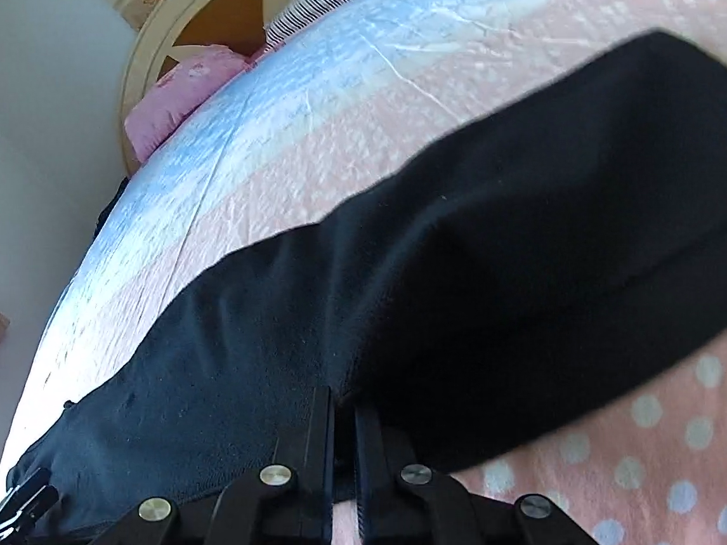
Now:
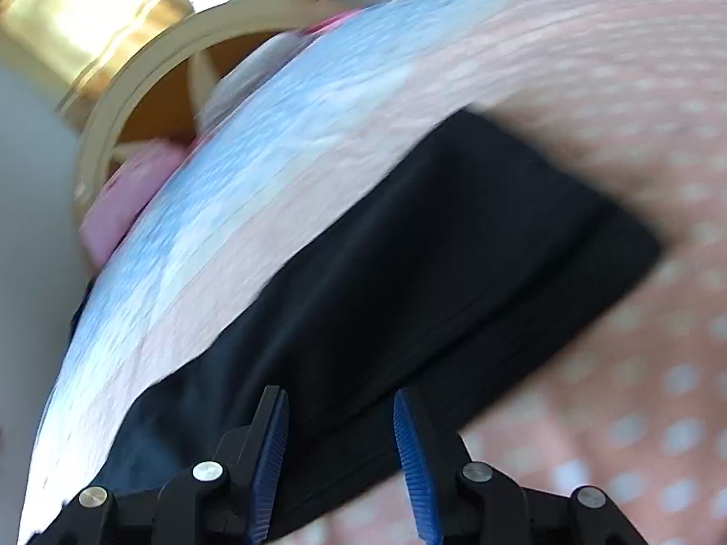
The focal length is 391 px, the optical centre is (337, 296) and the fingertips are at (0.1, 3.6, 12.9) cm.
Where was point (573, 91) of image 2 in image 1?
out of view
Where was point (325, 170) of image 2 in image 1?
[454, 69]
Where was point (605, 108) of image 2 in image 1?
out of view
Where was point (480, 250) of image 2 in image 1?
[705, 168]
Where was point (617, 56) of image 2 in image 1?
out of view
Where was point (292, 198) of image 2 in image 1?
[412, 90]
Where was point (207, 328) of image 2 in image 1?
[295, 209]
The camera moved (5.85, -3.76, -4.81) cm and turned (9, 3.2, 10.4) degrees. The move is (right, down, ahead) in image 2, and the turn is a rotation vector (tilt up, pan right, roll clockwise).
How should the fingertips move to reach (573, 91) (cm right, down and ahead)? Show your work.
Match in image 1: out of view, so can't triangulate
Depth by eye ≈ 15.5 cm
Right of the camera ≈ 12.2 cm
Down from the camera ≈ -10.7 cm
Offset = (right, down, depth) − fingertips = (12.2, -10.7, 15.5) − (0.1, 3.6, 12.9) = (12.1, -14.3, 2.6) cm
Between the fingers? no
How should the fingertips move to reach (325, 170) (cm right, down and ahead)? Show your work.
Match in image 1: (454, 69)
Lens distortion: too large to triangulate
Depth by eye ≈ 34.8 cm
Right of the camera ≈ -1.1 cm
Down from the camera ≈ -11.6 cm
Offset = (right, down, depth) − fingertips = (-1.1, -11.6, 34.8) − (0.1, 3.6, 12.9) = (-1.2, -15.2, 21.9) cm
Between the fingers? no
